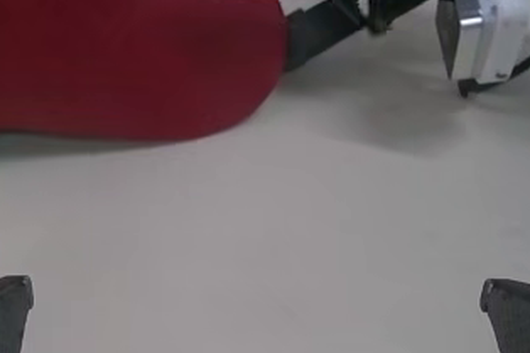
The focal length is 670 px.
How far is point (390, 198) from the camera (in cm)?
28.5
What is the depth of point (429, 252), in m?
0.264
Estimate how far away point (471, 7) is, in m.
0.279
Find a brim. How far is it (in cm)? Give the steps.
Position in the image: (194, 61)
Opposite edges: (112, 47), (274, 85)
Span in pixels = sqrt((274 - 112)^2 + (85 - 47)^2) = 166 px
Physical span: about 8.2 cm
Depth = focal length * physical span / span in pixels = 670 * 8.2 / 166 = 33.1 cm
